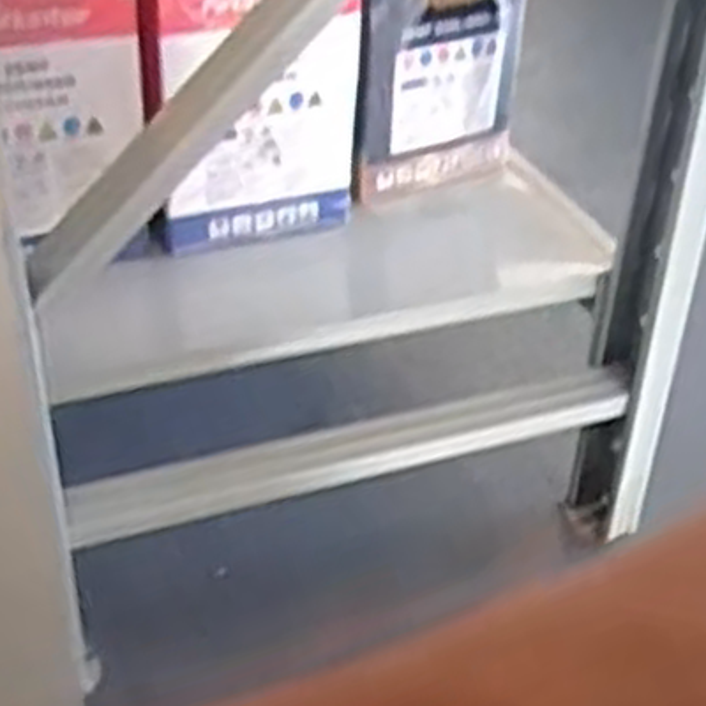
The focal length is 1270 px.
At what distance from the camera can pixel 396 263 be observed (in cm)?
125.0

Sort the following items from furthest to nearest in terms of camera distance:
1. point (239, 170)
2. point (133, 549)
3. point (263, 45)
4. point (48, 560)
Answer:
point (239, 170)
point (133, 549)
point (263, 45)
point (48, 560)

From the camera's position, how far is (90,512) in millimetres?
1014

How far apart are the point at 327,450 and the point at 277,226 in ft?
0.770

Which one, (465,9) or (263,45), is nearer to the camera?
(263,45)

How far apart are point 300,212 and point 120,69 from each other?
8.68 inches

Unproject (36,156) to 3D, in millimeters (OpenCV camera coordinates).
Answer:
(-256, -157, 1066)

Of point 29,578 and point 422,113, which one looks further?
point 422,113

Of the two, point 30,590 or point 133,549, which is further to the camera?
point 133,549

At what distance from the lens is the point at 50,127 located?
105.4cm

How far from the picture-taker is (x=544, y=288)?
1161mm

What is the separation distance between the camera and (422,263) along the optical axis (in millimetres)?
1256

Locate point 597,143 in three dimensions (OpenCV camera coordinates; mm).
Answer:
(372, -316, 1972)

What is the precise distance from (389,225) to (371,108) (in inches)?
4.26

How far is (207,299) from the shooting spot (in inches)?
47.31

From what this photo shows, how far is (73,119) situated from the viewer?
3.474 ft

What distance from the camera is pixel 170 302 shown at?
118.7 centimetres

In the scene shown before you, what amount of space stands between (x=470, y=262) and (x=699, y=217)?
0.241 m

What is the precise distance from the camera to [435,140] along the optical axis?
127.3 centimetres

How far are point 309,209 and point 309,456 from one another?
0.835 ft

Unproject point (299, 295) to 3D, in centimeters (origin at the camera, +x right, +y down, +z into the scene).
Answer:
(-5.1, -5.4, 123.5)

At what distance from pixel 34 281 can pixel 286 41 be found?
0.237m

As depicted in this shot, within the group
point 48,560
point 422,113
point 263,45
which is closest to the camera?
point 48,560
